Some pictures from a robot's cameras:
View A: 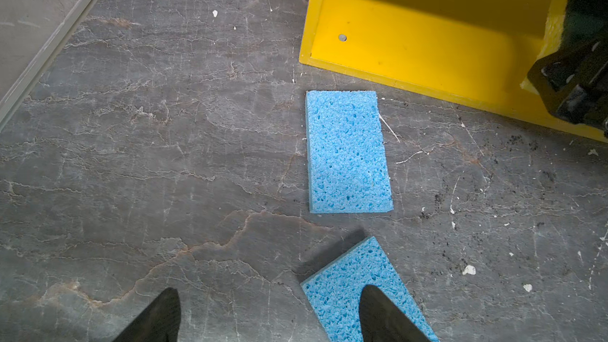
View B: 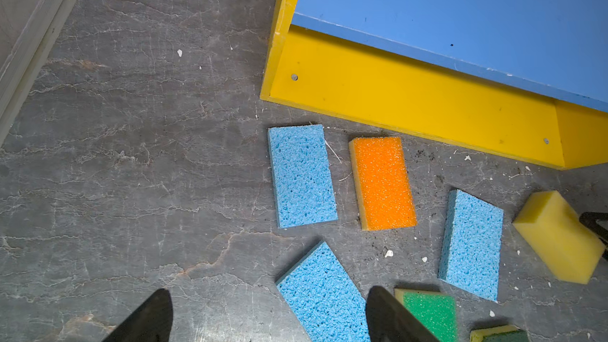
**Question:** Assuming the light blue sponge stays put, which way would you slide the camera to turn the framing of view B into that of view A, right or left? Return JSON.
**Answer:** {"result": "right"}

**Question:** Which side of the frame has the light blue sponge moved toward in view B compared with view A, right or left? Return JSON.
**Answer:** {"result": "right"}

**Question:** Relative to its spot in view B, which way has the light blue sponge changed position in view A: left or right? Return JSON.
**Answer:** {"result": "left"}

